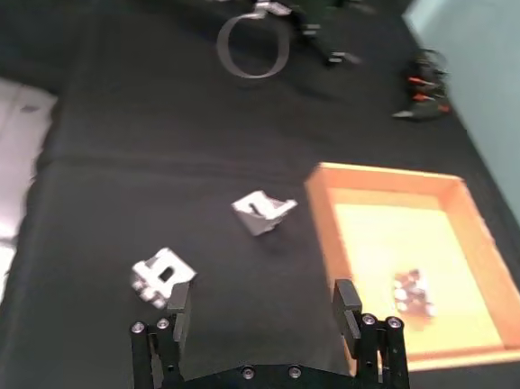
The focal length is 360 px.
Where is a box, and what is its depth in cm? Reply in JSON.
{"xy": [387, 222], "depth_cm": 41.3}
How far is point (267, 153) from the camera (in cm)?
41.4
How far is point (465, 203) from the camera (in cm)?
42.7
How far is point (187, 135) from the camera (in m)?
0.39
